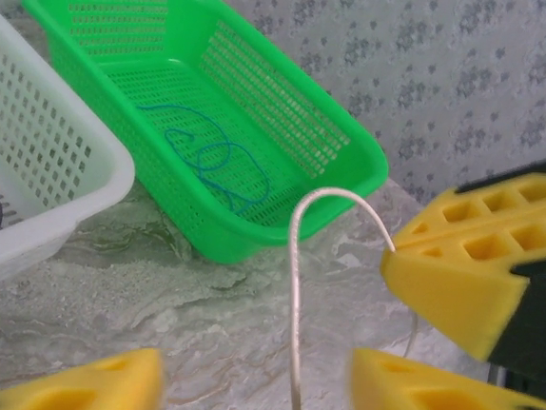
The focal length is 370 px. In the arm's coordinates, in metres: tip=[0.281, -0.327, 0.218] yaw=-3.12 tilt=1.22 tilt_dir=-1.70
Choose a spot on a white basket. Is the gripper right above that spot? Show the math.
White basket: pixel (21, 138)
Spot straight below the gripper: below the image
Error right in the image ≈ -0.140 m
Error up in the image ≈ 0.212 m
Image right, in the arm's axes = (cos(yaw), sin(yaw)) = (cos(-3.12), sin(-3.12)) = (-1.000, -0.022)
Image up, in the arm's axes = (-sin(yaw), cos(yaw)) = (0.022, -1.000)
Move = error right · image right + error up · image up = -0.140 · (-1.000, -0.022) + 0.212 · (0.022, -1.000) = (0.145, -0.209) m
Goal = tip + move = (0.281, -0.327) + (0.145, -0.209) = (0.426, -0.536) m
Length of the move = √(0.145² + (-0.209)²) = 0.254 m
Lined up (within 0.02 m)? 0.254 ≥ 0.02, so no
